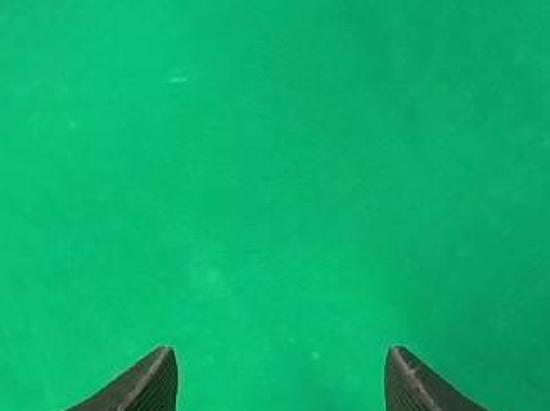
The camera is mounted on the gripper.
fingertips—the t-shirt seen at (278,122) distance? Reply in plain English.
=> It measures 0.159m.
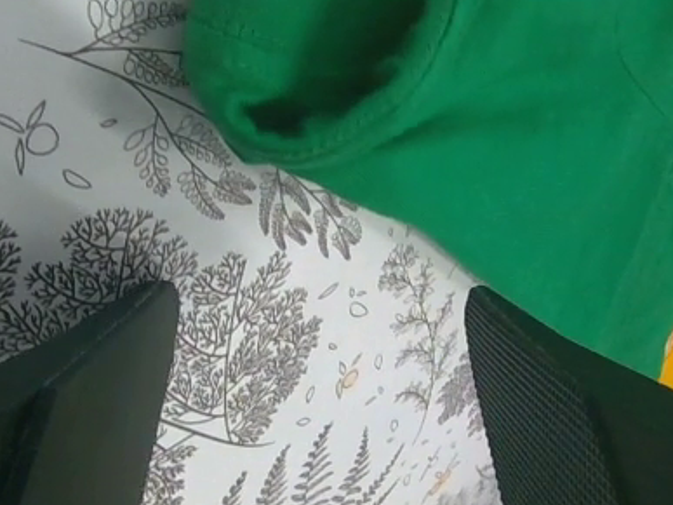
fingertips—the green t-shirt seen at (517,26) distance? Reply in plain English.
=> It measures 0.087m.
